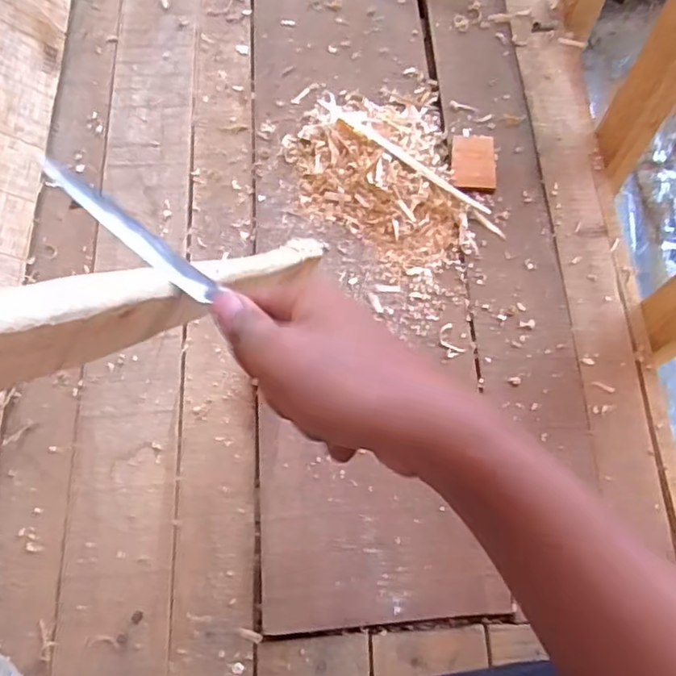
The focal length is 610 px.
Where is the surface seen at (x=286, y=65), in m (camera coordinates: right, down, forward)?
(-0.056, -0.300, 0.669)

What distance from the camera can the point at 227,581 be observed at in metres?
0.487

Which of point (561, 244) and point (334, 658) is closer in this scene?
point (334, 658)

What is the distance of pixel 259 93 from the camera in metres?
0.662

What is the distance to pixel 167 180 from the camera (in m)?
0.621

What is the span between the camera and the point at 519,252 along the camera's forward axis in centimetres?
59.1

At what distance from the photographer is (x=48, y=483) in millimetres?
503

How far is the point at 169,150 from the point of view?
25.16 inches

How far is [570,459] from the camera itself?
532 millimetres

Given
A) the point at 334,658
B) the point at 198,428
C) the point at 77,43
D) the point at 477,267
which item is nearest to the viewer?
the point at 334,658

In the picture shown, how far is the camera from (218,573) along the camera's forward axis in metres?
0.489

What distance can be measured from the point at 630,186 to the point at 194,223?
2.947ft

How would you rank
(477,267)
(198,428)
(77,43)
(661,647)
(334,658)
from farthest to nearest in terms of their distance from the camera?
(77,43), (477,267), (198,428), (334,658), (661,647)

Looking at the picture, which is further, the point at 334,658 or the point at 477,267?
the point at 477,267

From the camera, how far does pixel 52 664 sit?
1.487 ft

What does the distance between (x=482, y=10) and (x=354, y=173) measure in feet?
0.952

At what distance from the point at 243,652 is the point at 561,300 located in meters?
0.413

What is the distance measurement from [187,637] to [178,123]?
0.498 meters

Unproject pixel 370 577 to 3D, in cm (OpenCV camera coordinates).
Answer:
(2.6, 19.1, 48.3)

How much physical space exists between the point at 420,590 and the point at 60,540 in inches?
11.41

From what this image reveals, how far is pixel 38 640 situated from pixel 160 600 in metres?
0.092

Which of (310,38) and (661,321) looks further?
(310,38)

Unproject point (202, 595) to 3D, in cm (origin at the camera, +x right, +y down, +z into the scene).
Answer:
(-10.7, 20.4, 48.0)
